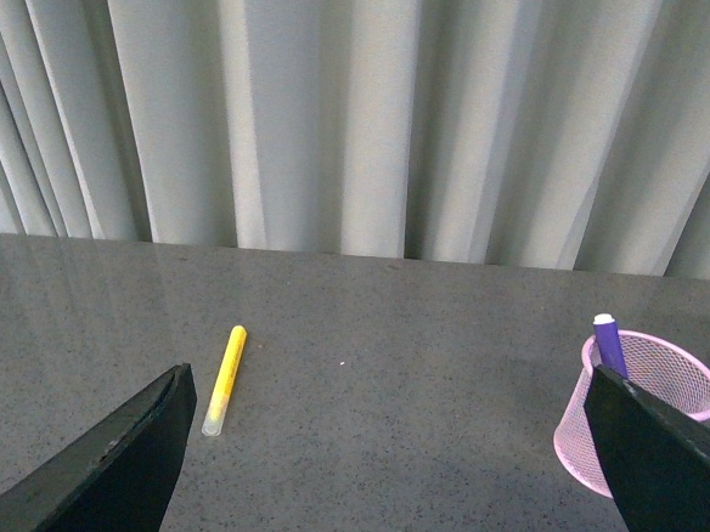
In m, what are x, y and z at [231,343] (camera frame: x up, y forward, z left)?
(-0.077, 0.477, 0.123)

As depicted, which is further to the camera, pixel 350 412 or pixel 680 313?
pixel 680 313

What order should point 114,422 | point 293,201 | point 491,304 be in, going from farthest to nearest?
point 293,201, point 491,304, point 114,422

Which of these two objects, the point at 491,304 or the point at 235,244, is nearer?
the point at 491,304

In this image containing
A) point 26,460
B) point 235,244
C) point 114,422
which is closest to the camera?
point 114,422

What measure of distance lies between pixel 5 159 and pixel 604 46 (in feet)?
2.36

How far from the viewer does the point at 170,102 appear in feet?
1.89

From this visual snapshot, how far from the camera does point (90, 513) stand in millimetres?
63

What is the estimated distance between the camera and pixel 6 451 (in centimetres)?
36.4

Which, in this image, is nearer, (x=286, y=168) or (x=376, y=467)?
(x=376, y=467)

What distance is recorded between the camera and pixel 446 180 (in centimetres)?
62.4

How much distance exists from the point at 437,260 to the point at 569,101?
25.3cm

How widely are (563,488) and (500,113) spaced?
0.40 metres

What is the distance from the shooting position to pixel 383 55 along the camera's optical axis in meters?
0.54

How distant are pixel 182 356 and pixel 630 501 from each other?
447mm

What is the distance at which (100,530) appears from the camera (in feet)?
0.22

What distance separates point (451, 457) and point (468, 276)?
302mm

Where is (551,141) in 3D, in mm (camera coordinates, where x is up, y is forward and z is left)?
(154, 612, -243)

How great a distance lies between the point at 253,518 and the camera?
1.083 ft

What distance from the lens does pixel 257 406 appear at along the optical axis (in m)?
0.42

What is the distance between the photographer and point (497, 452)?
0.40 meters

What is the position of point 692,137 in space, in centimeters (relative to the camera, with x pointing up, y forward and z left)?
(14.8, 57.1, -38.9)

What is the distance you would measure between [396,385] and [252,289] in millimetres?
226
